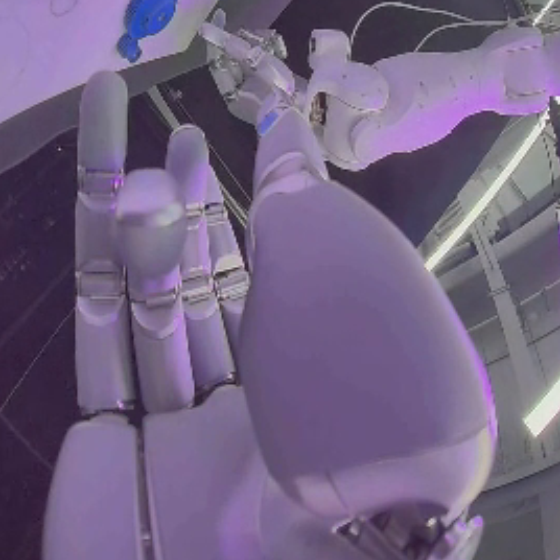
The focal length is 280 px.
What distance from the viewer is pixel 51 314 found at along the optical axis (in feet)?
1.933

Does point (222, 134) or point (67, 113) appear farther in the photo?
point (222, 134)

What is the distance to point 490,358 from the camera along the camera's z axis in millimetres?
2308

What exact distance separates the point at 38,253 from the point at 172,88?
24.88 inches

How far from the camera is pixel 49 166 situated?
59.6cm

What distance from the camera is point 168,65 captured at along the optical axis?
361 mm

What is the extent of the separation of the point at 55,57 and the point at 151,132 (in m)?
0.729

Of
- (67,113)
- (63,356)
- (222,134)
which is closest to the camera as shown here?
(67,113)

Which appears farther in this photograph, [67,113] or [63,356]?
[63,356]

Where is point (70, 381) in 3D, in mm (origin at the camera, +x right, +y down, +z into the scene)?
(-527, 229, 598)

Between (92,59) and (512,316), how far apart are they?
8.929 feet

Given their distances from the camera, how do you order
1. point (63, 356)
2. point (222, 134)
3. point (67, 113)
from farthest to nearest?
1. point (222, 134)
2. point (63, 356)
3. point (67, 113)

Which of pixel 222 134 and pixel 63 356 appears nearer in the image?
pixel 63 356

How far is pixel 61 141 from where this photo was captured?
2.021ft

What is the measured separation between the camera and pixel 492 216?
2.397 meters

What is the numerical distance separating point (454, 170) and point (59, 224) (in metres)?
1.636

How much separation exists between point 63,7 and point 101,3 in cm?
3.9

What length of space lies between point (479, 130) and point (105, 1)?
1578 mm

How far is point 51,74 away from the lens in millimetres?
161

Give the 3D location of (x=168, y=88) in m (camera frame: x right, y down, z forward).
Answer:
(-0.414, -0.537, 0.866)

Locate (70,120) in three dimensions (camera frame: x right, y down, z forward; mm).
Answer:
(-238, -130, 240)

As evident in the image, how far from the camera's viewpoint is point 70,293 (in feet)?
2.082

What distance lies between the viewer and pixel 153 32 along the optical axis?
216 millimetres
